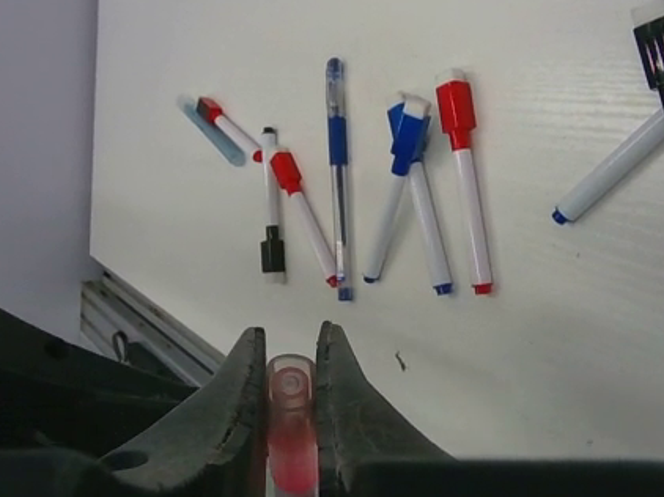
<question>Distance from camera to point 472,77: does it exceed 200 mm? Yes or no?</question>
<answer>Yes</answer>
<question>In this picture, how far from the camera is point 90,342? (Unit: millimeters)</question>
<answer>803</answer>
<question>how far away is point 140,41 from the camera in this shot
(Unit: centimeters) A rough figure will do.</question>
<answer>65</answer>
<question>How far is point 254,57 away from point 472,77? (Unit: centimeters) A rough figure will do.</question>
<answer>21</answer>
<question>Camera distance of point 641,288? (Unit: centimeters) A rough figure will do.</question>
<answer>24</answer>
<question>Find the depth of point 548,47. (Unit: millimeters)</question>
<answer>271</answer>
